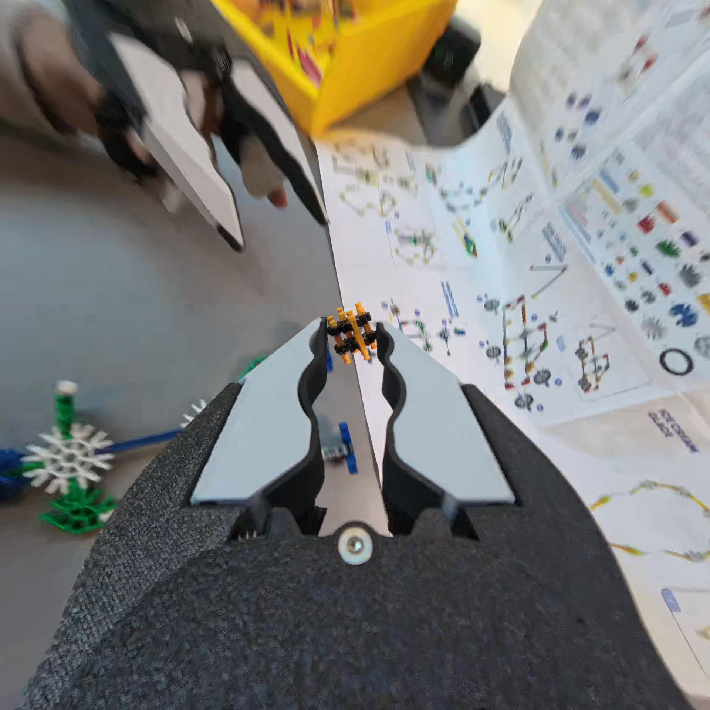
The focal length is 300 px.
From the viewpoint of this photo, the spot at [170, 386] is 213mm away.
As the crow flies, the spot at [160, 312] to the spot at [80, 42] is 144mm.
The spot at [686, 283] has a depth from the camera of 206mm.
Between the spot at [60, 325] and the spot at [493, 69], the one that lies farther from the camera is the spot at [493, 69].
